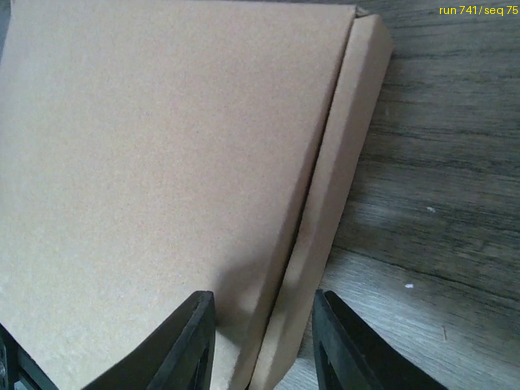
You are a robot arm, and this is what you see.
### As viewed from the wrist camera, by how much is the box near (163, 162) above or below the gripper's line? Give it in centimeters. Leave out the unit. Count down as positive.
-3.5

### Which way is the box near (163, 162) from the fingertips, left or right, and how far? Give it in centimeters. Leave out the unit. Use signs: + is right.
-3.5

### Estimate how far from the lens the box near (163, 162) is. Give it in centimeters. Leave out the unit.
10.9

